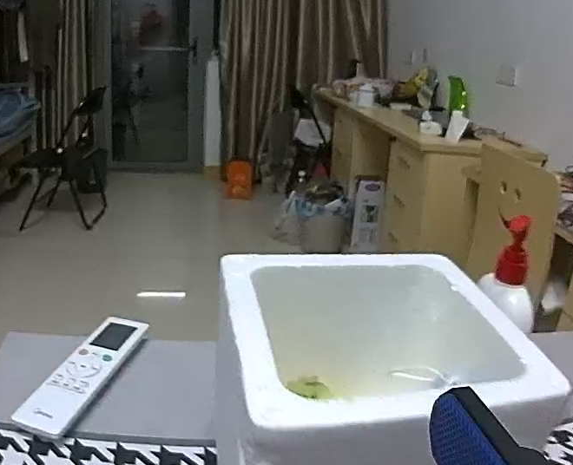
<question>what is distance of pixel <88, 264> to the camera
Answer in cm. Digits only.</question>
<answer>239.5</answer>
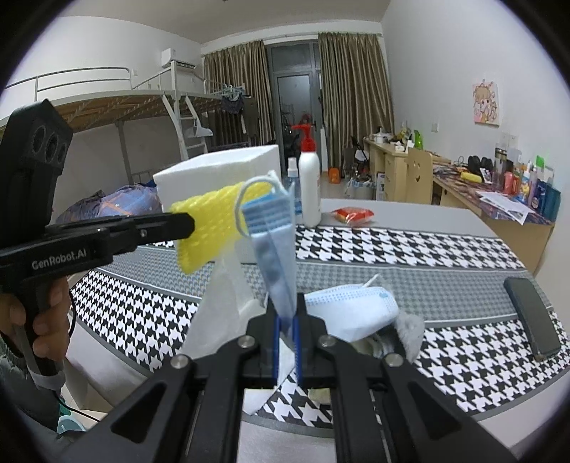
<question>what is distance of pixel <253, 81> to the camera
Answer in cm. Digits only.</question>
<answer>306.4</answer>
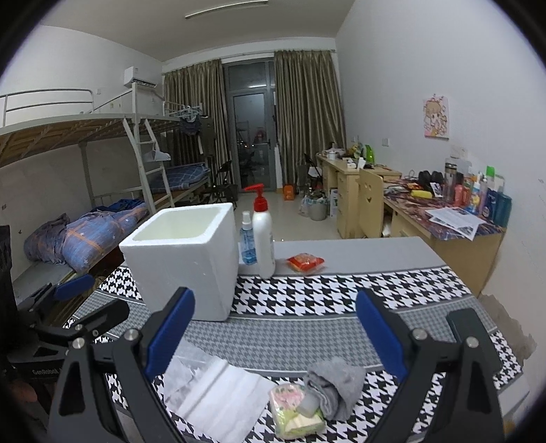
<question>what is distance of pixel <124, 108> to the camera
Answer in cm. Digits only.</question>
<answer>233.4</answer>
